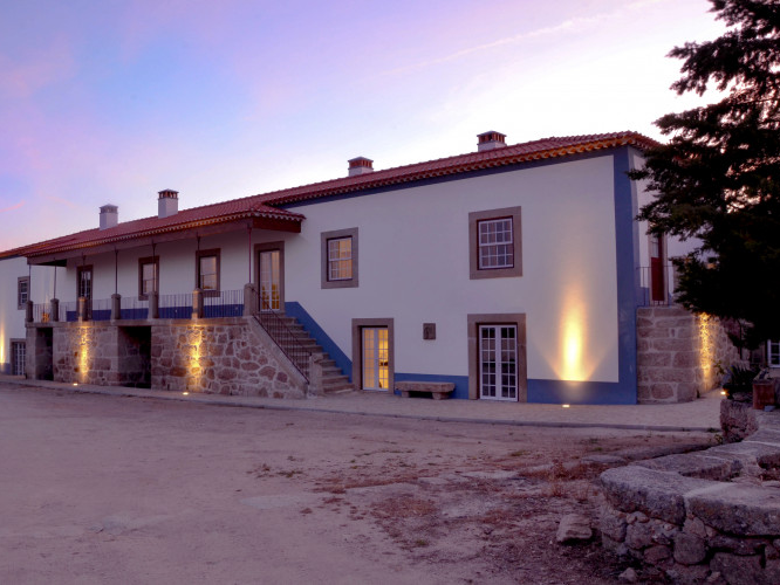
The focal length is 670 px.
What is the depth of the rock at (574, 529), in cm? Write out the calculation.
Endpoints: (555, 533), (593, 533)
Actual size ≈ 27.5 cm
Size in pixels = 593 − 555 = 38 px
Distance = focal length × actual size ÷ size in pixels = 670 × 27.5 ÷ 38 = 484.9 cm
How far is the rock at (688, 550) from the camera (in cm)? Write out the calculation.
Endpoints: (673, 548), (707, 548)
Actual size ≈ 20.0 cm
Size in pixels = 707 − 673 = 34 px
Distance = focal length × actual size ÷ size in pixels = 670 × 20.0 ÷ 34 = 394.1 cm
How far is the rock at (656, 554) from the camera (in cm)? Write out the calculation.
Endpoints: (642, 559), (670, 548)
Actual size ≈ 18.4 cm
Size in pixels = √((670 − 642)² + (559 − 548)²) = 30 px
Distance = focal length × actual size ÷ size in pixels = 670 × 18.4 ÷ 30 = 410.9 cm
